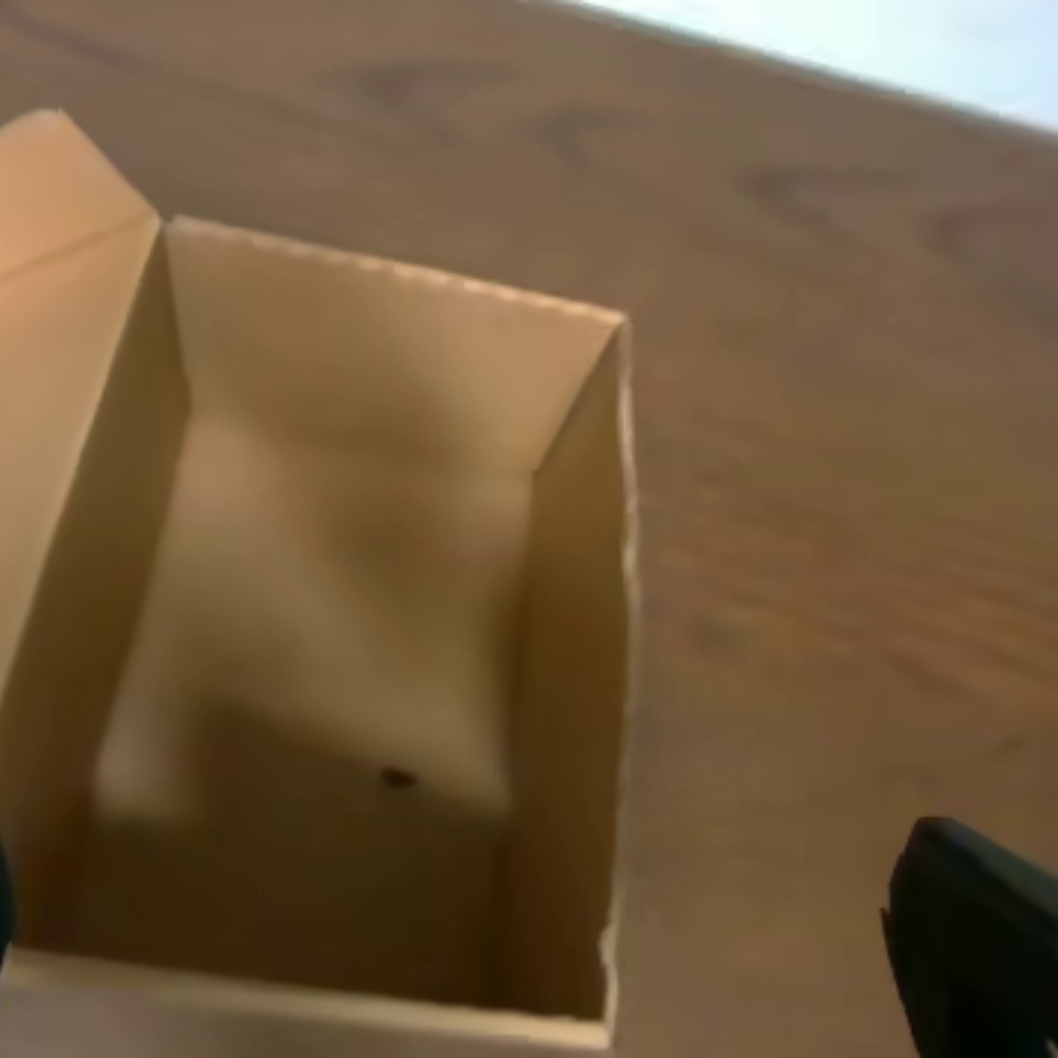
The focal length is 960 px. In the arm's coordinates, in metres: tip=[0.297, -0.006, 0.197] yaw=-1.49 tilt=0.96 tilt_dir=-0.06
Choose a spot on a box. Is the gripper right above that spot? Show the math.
Box: pixel (119, 542)
Where the gripper would land: (296, 974)
Offset right in the image: about -0.063 m
Offset up in the image: about 0.111 m
Image right, in the arm's axes = (cos(yaw), sin(yaw)) = (cos(-1.49), sin(-1.49)) = (0.081, -0.997)
Image up, in the arm's axes = (-sin(yaw), cos(yaw)) = (0.997, 0.081)
Move = offset right * image right + offset up * image up = -0.063 * (0.081, -0.997) + 0.111 * (0.997, 0.081) = (0.106, 0.072) m
Goal = tip + move = (0.297, -0.006) + (0.106, 0.072) = (0.403, 0.066) m
Length of the move = sqrt(0.106^2 + 0.072^2) = 0.128 m
Lined up (within 0.02 m)? 0.128 >= 0.02, so no
